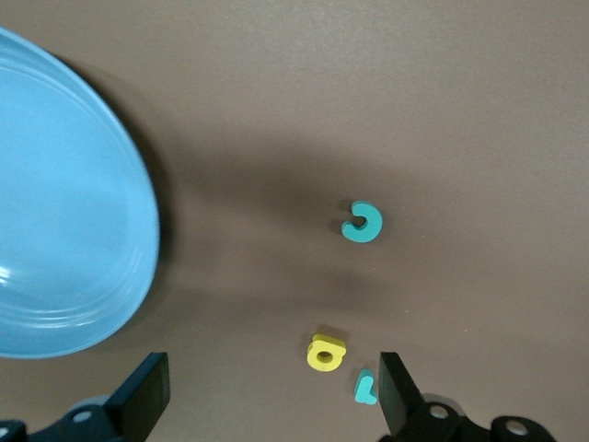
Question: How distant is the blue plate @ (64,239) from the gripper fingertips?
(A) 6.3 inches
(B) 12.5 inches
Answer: (A) 6.3 inches

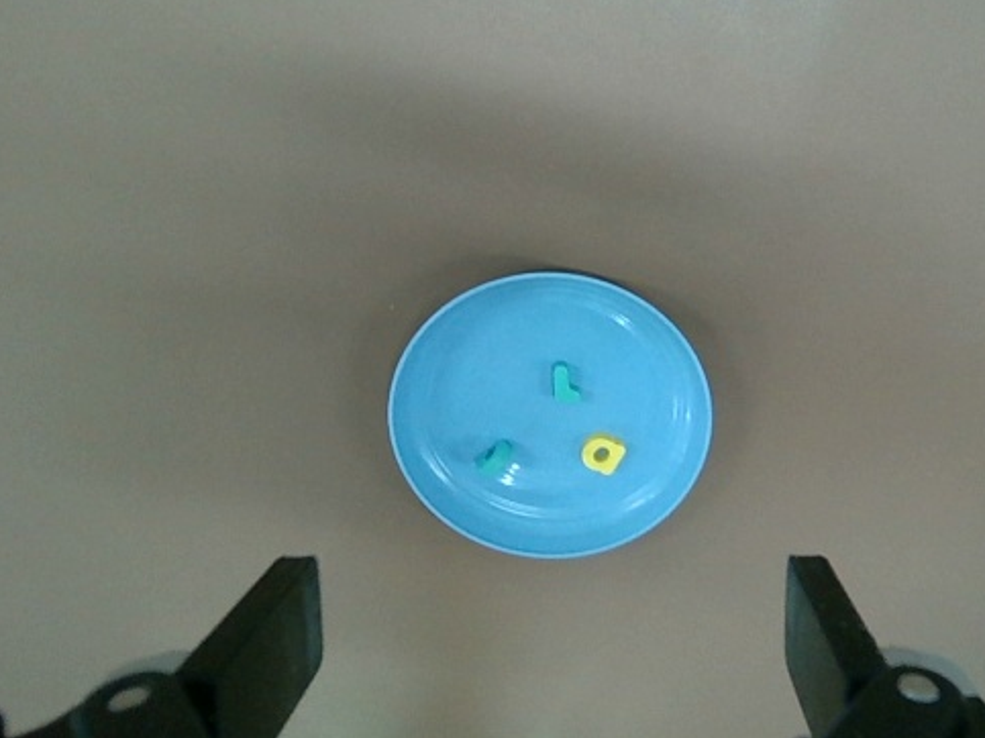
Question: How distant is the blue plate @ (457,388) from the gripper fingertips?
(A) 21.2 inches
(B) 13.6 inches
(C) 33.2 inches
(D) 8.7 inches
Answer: (B) 13.6 inches

